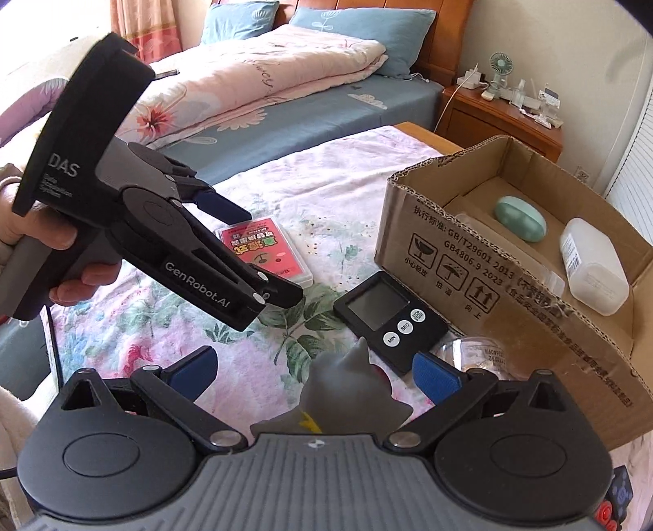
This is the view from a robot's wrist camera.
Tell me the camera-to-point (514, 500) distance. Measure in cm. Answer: approximately 3.2 centimetres
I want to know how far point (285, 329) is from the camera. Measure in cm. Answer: approximately 20.3 centimetres
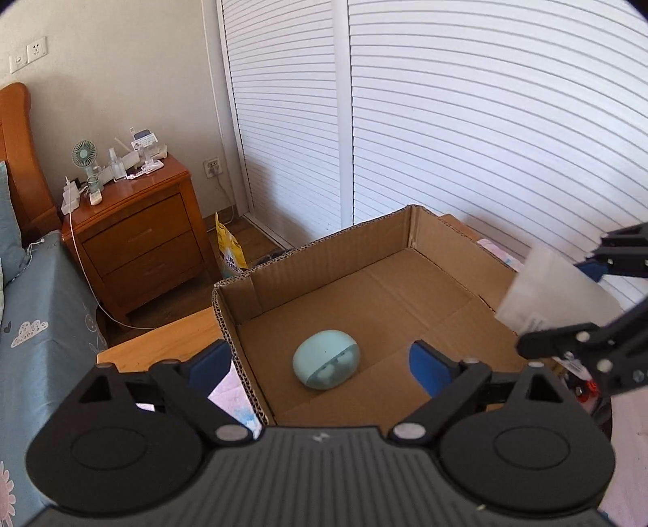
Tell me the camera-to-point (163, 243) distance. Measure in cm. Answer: approximately 93.7 centimetres
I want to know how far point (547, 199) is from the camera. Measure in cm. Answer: approximately 37.3 centimetres
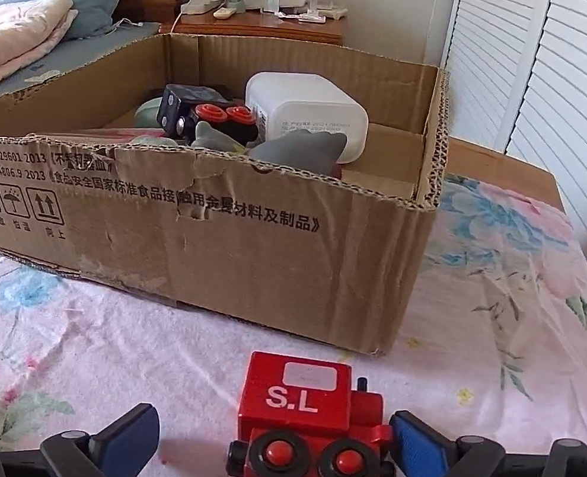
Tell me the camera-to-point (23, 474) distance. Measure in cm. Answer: approximately 6.5 centimetres
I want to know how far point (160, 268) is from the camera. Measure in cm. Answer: approximately 18.2 centimetres
